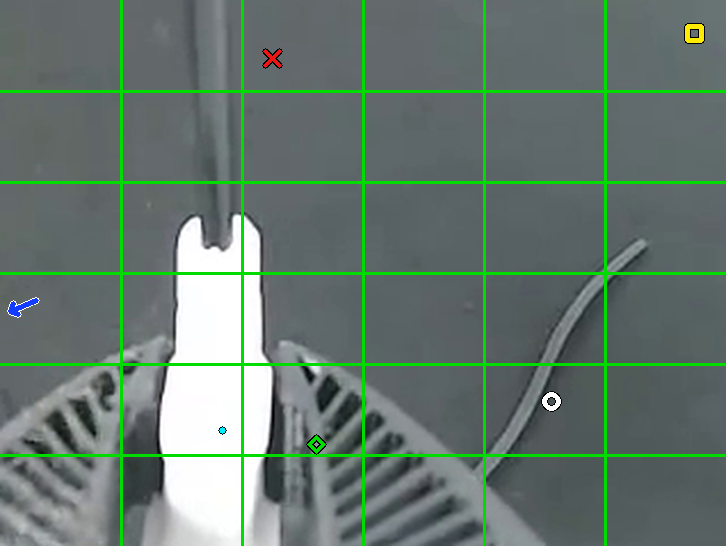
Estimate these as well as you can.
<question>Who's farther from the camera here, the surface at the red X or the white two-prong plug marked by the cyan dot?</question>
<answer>I think the surface at the red X.</answer>
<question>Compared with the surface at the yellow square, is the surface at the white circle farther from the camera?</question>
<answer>no</answer>
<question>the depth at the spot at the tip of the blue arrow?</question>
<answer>Its depth is about 34.8 cm.</answer>
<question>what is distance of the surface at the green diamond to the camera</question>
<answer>10.8 cm, roughly.</answer>
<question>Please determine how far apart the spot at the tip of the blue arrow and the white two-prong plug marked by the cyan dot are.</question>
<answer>Roughly 25.3 cm.</answer>
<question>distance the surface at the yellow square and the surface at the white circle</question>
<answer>About 19.0 cm.</answer>
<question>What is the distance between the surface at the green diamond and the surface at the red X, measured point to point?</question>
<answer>Straight line: 32.5 cm.</answer>
